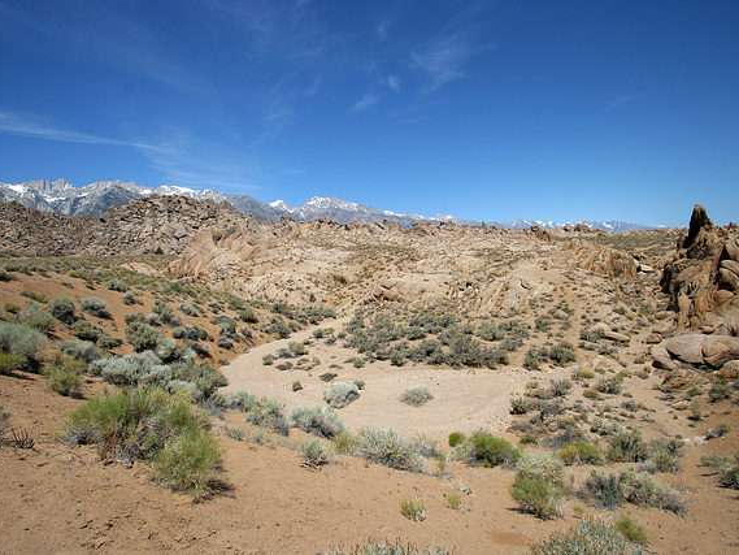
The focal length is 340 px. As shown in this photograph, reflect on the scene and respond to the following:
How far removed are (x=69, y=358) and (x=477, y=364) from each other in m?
15.9

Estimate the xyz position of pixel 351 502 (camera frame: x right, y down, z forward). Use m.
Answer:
(-0.28, 3.50, 5.23)

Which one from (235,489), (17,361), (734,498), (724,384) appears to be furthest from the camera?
(724,384)

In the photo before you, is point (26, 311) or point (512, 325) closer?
point (26, 311)

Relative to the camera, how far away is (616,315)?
2066 cm

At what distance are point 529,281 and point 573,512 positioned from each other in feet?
71.7

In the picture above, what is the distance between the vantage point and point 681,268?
2137 centimetres

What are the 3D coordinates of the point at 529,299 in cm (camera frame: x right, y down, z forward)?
(1121, 157, 2370)

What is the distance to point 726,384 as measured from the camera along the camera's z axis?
34.1ft

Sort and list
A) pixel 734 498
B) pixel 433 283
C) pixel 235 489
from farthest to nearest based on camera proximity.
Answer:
pixel 433 283, pixel 734 498, pixel 235 489

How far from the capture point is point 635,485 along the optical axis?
6.02 metres

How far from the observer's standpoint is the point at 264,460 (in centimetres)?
615

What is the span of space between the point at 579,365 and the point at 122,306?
23834 mm

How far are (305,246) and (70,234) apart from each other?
54174 millimetres

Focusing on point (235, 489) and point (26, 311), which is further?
point (26, 311)

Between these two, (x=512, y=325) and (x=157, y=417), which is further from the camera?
(x=512, y=325)

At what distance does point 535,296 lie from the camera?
78.9ft

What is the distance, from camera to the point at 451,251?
5050 cm

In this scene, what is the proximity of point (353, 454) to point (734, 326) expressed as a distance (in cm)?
1557

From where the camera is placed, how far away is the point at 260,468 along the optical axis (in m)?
5.78

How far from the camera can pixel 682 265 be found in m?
21.4

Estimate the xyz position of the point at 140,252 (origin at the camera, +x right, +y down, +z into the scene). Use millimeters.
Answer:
(-43474, -4640, 63519)

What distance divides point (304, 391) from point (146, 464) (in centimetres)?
1011
